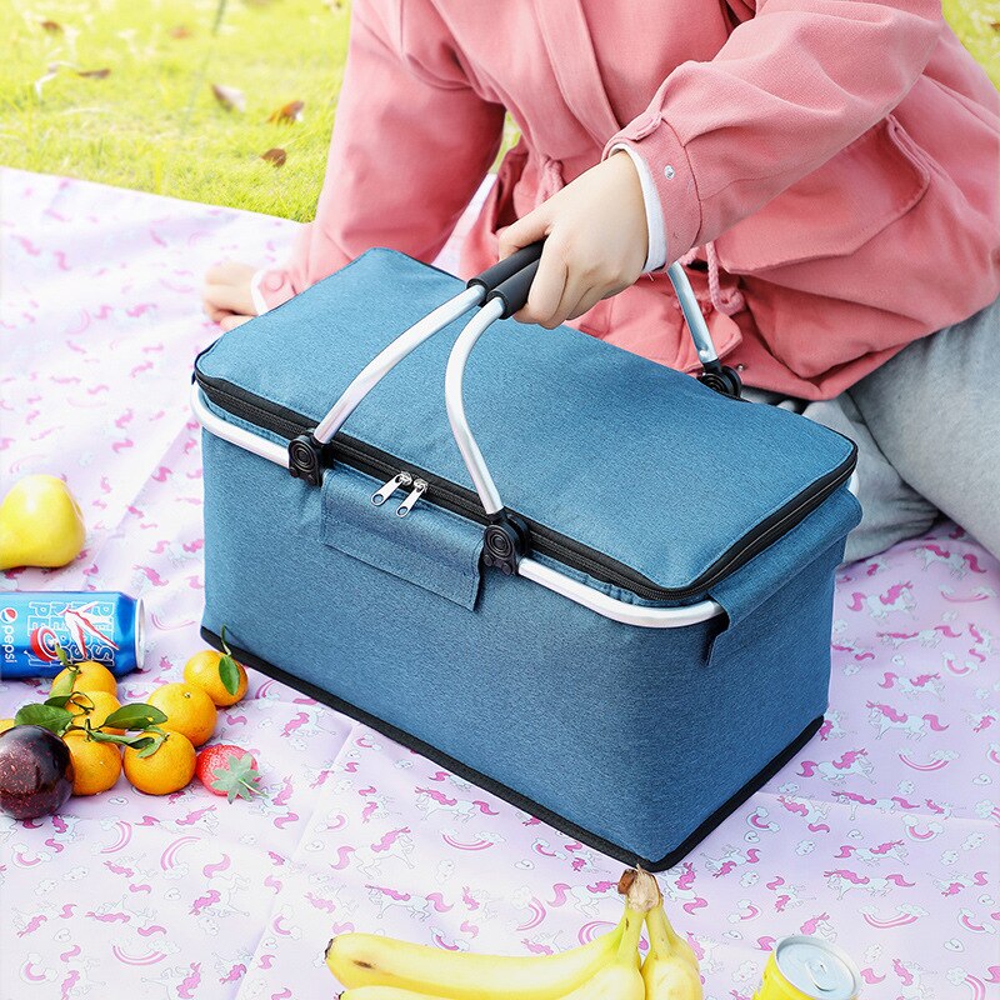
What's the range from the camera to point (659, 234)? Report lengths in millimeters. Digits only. 1403
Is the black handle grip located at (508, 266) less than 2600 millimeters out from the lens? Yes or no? yes
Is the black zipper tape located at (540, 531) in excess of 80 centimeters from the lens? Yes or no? yes
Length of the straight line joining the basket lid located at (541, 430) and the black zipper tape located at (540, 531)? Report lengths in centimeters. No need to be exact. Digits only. 8
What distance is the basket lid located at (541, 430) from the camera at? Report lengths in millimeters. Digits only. 1413
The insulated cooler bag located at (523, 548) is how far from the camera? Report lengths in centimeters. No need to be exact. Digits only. 136
